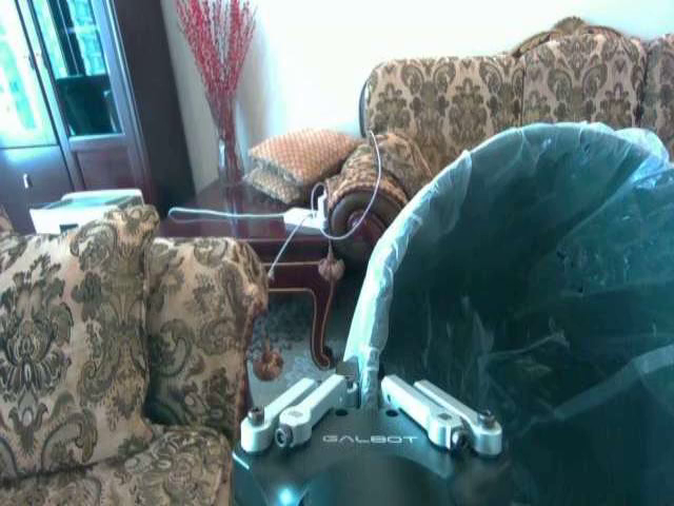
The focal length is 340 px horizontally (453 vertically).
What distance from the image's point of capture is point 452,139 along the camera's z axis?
164.6 cm

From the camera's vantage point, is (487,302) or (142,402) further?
(142,402)

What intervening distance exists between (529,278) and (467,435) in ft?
0.610

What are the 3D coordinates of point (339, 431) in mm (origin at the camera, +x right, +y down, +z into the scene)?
(-2, 56, 146)

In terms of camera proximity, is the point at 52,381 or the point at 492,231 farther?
the point at 52,381

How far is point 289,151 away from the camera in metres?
1.631

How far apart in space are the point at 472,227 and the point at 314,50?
190.1 cm

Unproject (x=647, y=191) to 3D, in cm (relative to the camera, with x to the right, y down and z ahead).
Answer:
(19.7, -3.2, 22.2)

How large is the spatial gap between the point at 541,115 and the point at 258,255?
1.387 meters

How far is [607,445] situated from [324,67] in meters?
1.950

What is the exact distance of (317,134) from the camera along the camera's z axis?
1747 millimetres

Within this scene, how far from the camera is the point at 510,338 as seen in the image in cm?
29.4

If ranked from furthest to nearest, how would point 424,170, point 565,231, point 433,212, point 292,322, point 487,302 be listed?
point 292,322
point 424,170
point 487,302
point 565,231
point 433,212

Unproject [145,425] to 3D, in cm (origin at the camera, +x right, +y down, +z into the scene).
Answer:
(-41.6, 26.5, 71.2)

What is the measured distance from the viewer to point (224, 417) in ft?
2.532

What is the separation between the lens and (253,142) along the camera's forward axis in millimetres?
2098

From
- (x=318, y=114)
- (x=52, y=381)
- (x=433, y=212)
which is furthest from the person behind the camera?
(x=318, y=114)

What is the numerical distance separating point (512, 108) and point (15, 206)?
2.688 metres

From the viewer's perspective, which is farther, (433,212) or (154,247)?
(154,247)

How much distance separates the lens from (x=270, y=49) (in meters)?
1.956

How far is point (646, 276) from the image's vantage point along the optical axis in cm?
23.5

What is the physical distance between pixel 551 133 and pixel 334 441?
0.204 m

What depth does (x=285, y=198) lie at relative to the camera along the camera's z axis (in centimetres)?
157.4
